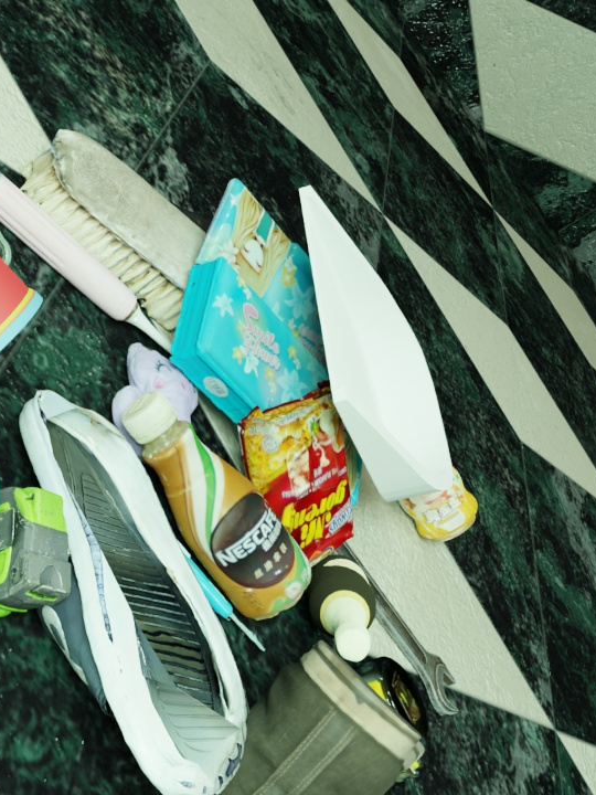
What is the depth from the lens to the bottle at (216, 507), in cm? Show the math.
Edge pixels: (135, 399), (289, 609)
Physical size parallel to the image plane ≈ 17.0 cm
Size in the image = √((289 - 135)² + (609 - 399)²) = 260 px
Focal length ≈ 1010 px
Depth = focal length · physical size / size in the image = 1010 · 17.0 / 260 = 66.0 cm
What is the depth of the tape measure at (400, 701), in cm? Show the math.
Edge pixels: (372, 658), (418, 775)
Physical size parallel to the image plane ≈ 9.1 cm
Size in the image = √((418 - 372)² + (775 - 658)²) = 126 px
Depth = focal length · physical size / size in the image = 1010 · 9.1 / 126 = 72.9 cm
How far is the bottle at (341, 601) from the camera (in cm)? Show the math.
Edge pixels: (344, 556), (344, 659)
Physical size parallel to the image plane ≈ 6.9 cm
Size in the image = 659 - 556 = 103 px
Depth = focal length · physical size / size in the image = 1010 · 6.9 / 103 = 67.7 cm
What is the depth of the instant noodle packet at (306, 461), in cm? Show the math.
Edge pixels: (256, 408), (317, 561)
Physical size parallel to the image plane ≈ 12.0 cm
Size in the image = √((317 - 256)² + (561 - 408)²) = 165 px
Depth = focal length · physical size / size in the image = 1010 · 12.0 / 165 = 73.5 cm
